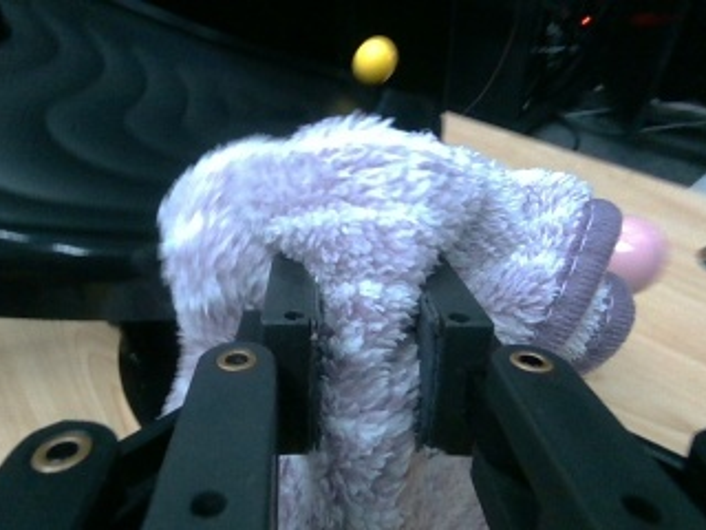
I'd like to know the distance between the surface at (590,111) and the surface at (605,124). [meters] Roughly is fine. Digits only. 0.12
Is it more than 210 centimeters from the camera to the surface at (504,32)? No.
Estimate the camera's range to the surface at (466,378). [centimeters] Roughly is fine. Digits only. 8
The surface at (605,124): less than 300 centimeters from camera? Yes.
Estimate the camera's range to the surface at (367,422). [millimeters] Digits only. 86
